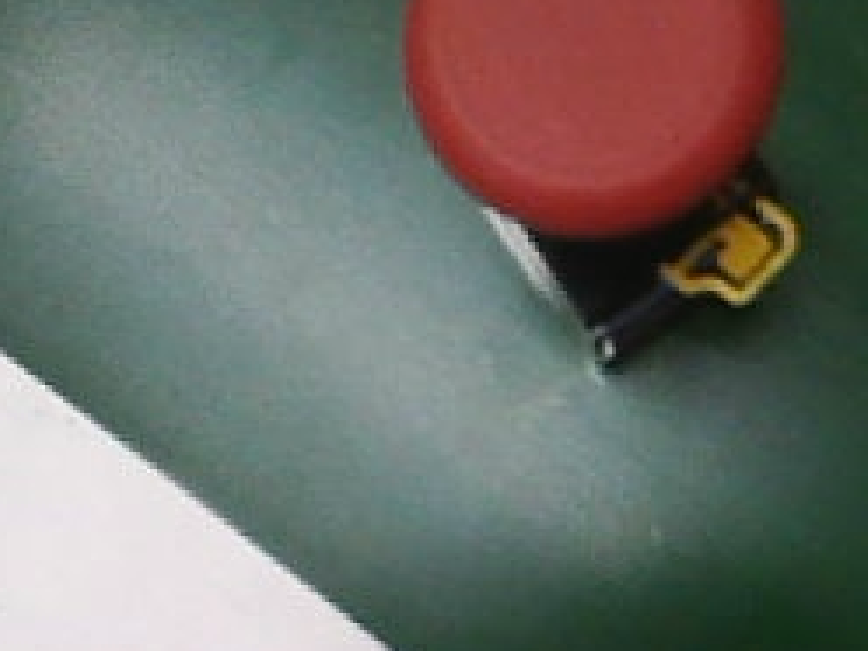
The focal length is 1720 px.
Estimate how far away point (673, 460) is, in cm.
24.4
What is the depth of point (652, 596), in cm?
24.2
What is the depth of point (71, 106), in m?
0.26
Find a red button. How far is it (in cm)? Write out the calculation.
Location: (596, 40)
Edge pixels: (407, 49), (782, 49)
Size in the image = 782 - 407 = 375 px
True size ≈ 3.4 cm
Distance from the camera = focal length · true size / size in the image = 1720 · 3.4 / 375 = 15.6 cm
